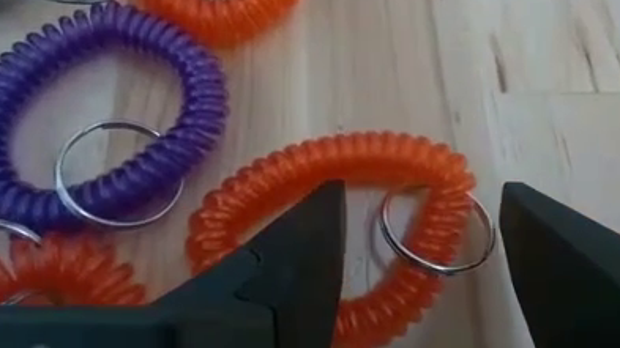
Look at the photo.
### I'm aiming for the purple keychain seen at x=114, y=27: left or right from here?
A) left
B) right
A)

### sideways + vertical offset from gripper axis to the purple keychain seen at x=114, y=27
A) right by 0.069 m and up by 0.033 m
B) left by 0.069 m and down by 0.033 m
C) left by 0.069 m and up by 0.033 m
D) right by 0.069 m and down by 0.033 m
C)

